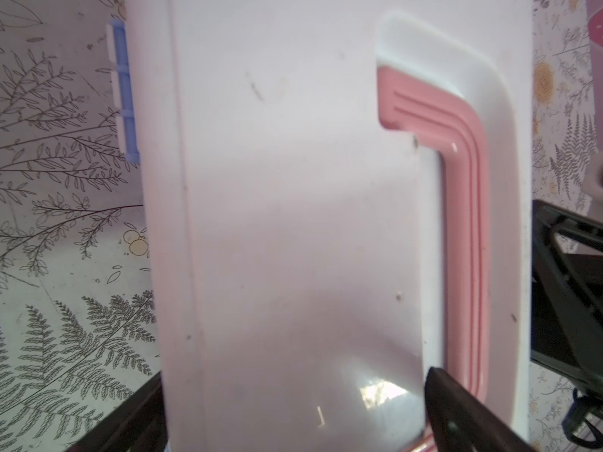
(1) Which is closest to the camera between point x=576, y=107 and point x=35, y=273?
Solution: Point x=35, y=273.
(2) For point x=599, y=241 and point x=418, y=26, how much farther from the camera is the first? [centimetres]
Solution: About 6.2 centimetres.
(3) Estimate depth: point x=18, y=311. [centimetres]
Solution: About 14.3 centimetres.
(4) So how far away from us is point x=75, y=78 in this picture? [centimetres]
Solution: About 15.2 centimetres.
